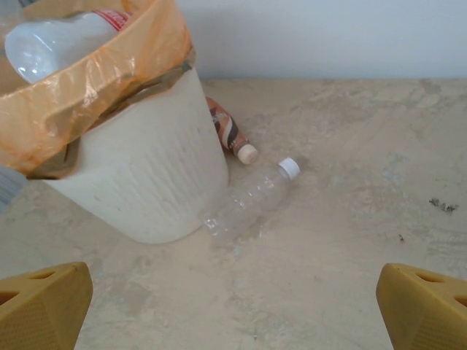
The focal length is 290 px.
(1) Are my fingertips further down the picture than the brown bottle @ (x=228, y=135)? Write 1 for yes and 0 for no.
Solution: 1
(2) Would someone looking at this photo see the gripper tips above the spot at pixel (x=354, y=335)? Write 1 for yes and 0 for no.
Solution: 1
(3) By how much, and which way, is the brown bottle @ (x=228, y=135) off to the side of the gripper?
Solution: Left 0.011m
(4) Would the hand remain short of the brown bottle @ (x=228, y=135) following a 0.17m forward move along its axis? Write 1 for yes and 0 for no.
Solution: 1
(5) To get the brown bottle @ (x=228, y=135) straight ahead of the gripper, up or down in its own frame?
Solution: Down
